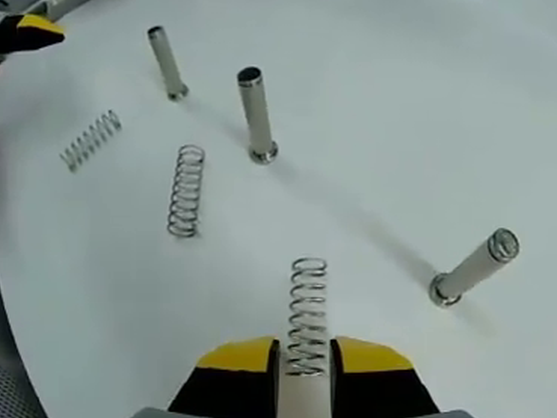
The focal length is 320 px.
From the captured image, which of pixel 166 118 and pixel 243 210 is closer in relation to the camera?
pixel 243 210

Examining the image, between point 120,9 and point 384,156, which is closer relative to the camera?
point 384,156

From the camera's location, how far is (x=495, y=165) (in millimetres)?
166

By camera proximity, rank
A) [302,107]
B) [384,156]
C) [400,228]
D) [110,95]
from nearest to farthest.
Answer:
1. [400,228]
2. [384,156]
3. [302,107]
4. [110,95]

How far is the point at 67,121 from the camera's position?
22.8 cm

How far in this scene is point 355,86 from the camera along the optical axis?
20.9 centimetres

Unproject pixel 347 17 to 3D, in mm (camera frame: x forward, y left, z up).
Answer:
(266, -66, 186)

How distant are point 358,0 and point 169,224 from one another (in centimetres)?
30.2

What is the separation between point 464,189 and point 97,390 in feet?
0.736

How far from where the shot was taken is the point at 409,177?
167 mm

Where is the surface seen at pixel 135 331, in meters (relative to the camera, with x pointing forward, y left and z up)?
(0.138, 0.071, -0.060)

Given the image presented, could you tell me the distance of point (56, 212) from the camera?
7.06 inches

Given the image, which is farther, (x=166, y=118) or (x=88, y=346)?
(x=166, y=118)

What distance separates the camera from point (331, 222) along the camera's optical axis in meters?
0.158

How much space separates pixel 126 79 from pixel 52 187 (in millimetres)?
118

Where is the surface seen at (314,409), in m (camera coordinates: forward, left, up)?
(0.115, -0.014, -0.084)

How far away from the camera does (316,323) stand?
0.439 feet

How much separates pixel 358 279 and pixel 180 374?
0.305 ft

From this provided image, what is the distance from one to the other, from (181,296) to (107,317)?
0.145 ft

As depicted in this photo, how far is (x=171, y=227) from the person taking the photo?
0.542 feet

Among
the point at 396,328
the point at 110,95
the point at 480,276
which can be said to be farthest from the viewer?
the point at 110,95

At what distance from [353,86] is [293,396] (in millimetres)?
194

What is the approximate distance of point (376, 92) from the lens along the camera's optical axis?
204 millimetres
